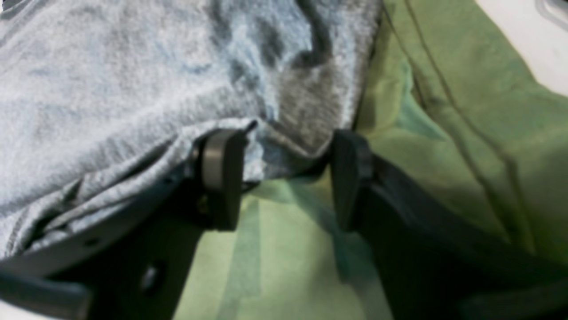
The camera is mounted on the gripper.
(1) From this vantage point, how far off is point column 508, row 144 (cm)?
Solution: About 12.0 cm.
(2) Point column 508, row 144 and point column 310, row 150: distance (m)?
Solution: About 0.098 m.
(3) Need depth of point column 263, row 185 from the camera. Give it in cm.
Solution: About 14.8 cm.
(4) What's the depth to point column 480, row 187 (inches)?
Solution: About 4.4 in.
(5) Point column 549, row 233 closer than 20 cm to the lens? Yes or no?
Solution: Yes.
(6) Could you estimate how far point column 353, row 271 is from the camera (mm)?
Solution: About 126 mm.
